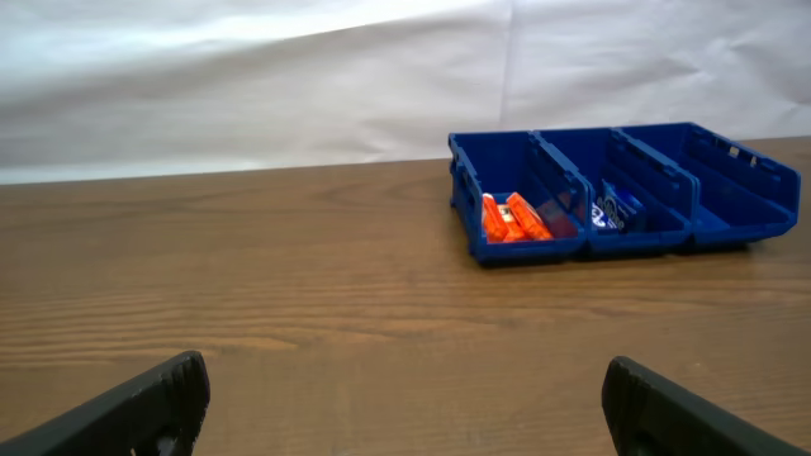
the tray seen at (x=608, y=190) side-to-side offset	20.6 cm to the right
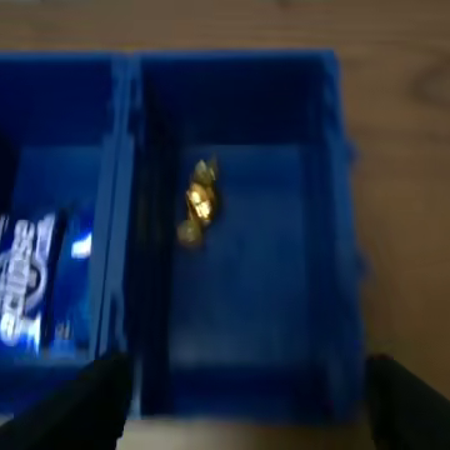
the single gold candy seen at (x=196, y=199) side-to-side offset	3.5 cm to the left
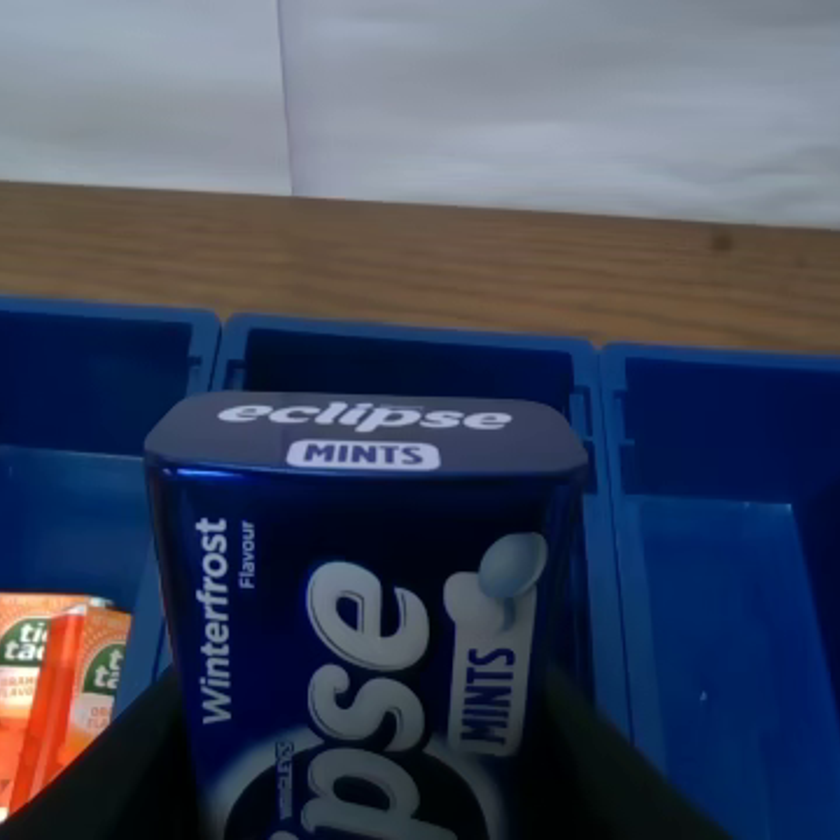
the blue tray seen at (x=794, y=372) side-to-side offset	11.0 cm to the right
